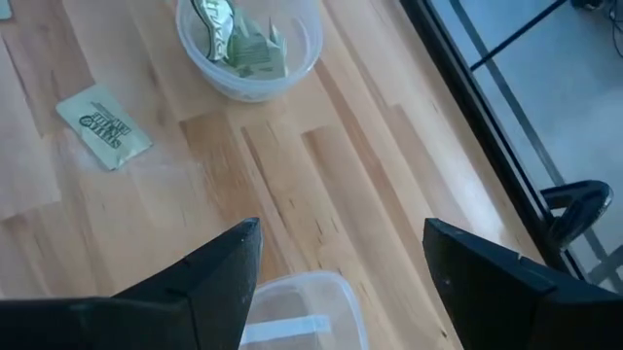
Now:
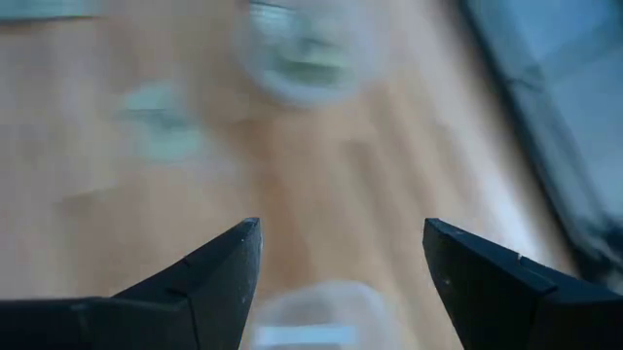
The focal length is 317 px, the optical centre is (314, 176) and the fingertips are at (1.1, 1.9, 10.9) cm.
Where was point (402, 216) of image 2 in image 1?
[365, 199]
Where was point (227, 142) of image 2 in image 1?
[177, 141]
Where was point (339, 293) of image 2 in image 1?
[310, 283]
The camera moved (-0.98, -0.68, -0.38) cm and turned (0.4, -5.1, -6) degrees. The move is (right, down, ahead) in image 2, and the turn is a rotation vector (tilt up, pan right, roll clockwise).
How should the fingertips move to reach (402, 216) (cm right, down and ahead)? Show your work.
In image 1: (365, 199)
Lens distortion: small
With the camera's turn undone = (365, 199) rotated by (-0.4, 5.1, 6) degrees = (392, 208)
Disparity in x = 392 - 402 = -10 px
Pixels from centre = 392 - 314 = 78 px
Depth = (focal length · move right - pixels from centre · move ahead) / disparity = (317 · (-0.98) - 78 · (-0.38)) / (-10) = (-310.66 - (-29.64)) / (-10) = -281.02 / (-10) = 28.1 cm
Right of the camera = (x - centre x) · depth / focal length = (402 - 314) · 28.1 / 317 = 7.8 cm
Down from the camera = (y - centre y) · depth / focal length = (216 - 176) · 28.1 / 317 = 3.5 cm
Offset = (right, down, depth) - fingertips = (7.8, 3.5, 28.1) - (1.1, 1.9, 10.9) = (6.7, 1.6, 17.2) cm
Would closing now pinch that exact spot? no
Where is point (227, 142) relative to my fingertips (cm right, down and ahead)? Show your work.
In image 1: (177, 141)
Lens distortion: small
With the camera's turn undone = (177, 141) rotated by (-0.4, 5.1, 6) degrees = (213, 132)
Disparity in x = 213 - 227 = -14 px
Pixels from centre = 213 - 314 = -101 px
Depth = (focal length · move right - pixels from centre · move ahead) / disparity = (317 · (-0.98) - (-101) · (-0.38)) / (-14) = (-310.66 - 38.38) / (-14) = -349.04 / (-14) = 24.9 cm
Right of the camera = (x - centre x) · depth / focal length = (227 - 314) · 24.9 / 317 = -6.8 cm
Down from the camera = (y - centre y) · depth / focal length = (142 - 176) · 24.9 / 317 = -2.7 cm
Offset = (right, down, depth) - fingertips = (-6.8, -2.7, 24.9) - (1.1, 1.9, 10.9) = (-7.9, -4.6, 14.0) cm
Would closing now pinch that exact spot? no
